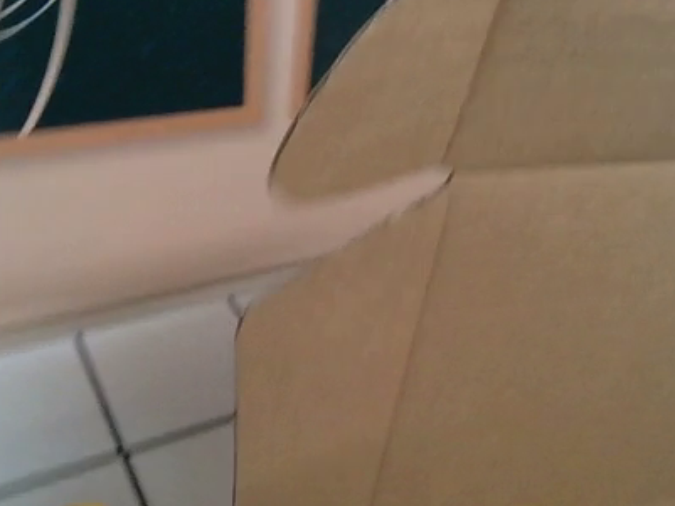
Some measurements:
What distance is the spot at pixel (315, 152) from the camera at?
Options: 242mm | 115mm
115mm
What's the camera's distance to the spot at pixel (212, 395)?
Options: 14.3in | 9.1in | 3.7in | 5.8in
14.3in
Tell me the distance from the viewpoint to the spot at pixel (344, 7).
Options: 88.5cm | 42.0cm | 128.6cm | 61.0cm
42.0cm
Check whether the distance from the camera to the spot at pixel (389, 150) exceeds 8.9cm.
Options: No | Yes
Yes
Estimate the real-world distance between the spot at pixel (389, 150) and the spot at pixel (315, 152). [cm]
1.7cm
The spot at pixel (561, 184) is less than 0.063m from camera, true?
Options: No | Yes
No
